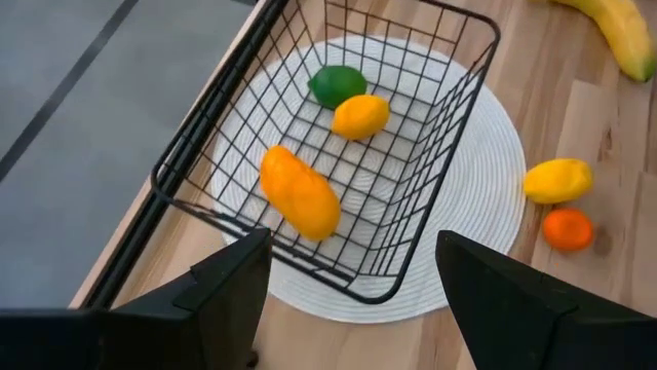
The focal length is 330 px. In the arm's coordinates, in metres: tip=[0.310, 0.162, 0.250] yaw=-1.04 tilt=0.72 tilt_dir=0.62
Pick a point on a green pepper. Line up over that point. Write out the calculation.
Green pepper: pixel (337, 83)
Where the gripper would land: (361, 294)
Error right in the image ≈ -0.020 m
Error up in the image ≈ 0.236 m
Image right, in the arm's axes = (cos(yaw), sin(yaw)) = (cos(-1.04), sin(-1.04)) = (0.506, -0.862)
Image up, in the arm's axes = (-sin(yaw), cos(yaw)) = (0.862, 0.506)
Move = error right × image right + error up × image up = -0.020 × (0.506, -0.862) + 0.236 × (0.862, 0.506) = (0.193, 0.137) m
Goal = tip + move = (0.310, 0.162) + (0.193, 0.137) = (0.503, 0.299) m
Distance to move = √(0.193² + 0.137²) = 0.237 m
Lined up already (within 0.02 m)? 0.237 ≥ 0.02, so no
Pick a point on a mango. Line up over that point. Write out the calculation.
Mango: pixel (299, 192)
Where the gripper would land: (361, 294)
Error right in the image ≈ -0.060 m
Error up in the image ≈ 0.095 m
Image right, in the arm's axes = (cos(yaw), sin(yaw)) = (cos(-1.04), sin(-1.04)) = (0.506, -0.862)
Image up, in the arm's axes = (-sin(yaw), cos(yaw)) = (0.862, 0.506)
Move = error right × image right + error up × image up = -0.060 × (0.506, -0.862) + 0.095 × (0.862, 0.506) = (0.052, 0.100) m
Goal = tip + move = (0.310, 0.162) + (0.052, 0.100) = (0.362, 0.262) m
Distance to move = √(0.052² + 0.100²) = 0.113 m
Lined up already (within 0.02 m)? 0.113 ≥ 0.02, so no
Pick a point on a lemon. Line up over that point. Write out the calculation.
Lemon: pixel (360, 116)
Where the gripper would land: (361, 294)
Error right in the image ≈ 0.005 m
Error up in the image ≈ 0.184 m
Image right, in the arm's axes = (cos(yaw), sin(yaw)) = (cos(-1.04), sin(-1.04)) = (0.506, -0.862)
Image up, in the arm's axes = (-sin(yaw), cos(yaw)) = (0.862, 0.506)
Move = error right × image right + error up × image up = 0.005 × (0.506, -0.862) + 0.184 × (0.862, 0.506) = (0.161, 0.089) m
Goal = tip + move = (0.310, 0.162) + (0.161, 0.089) = (0.471, 0.251) m
Distance to move = √(0.161² + 0.089²) = 0.184 m
Lined up already (within 0.02 m)? 0.184 ≥ 0.02, so no
